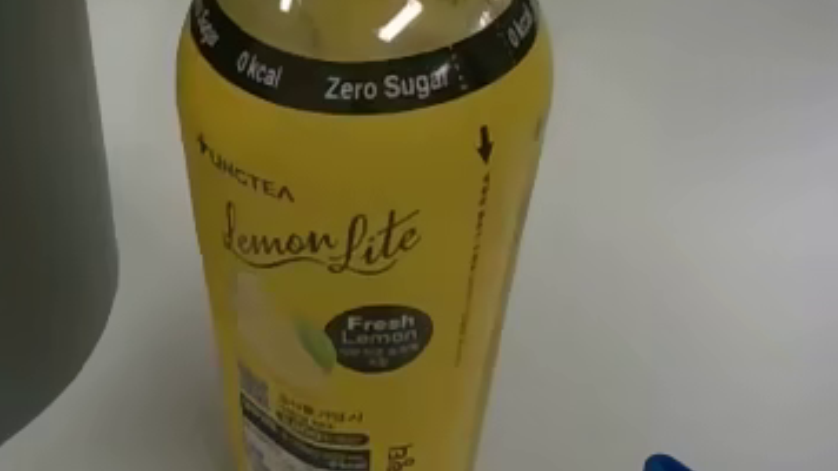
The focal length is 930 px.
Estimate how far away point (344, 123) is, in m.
0.13
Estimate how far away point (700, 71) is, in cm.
39.3
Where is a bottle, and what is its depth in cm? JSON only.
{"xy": [361, 118], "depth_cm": 12.9}
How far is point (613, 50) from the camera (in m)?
0.41
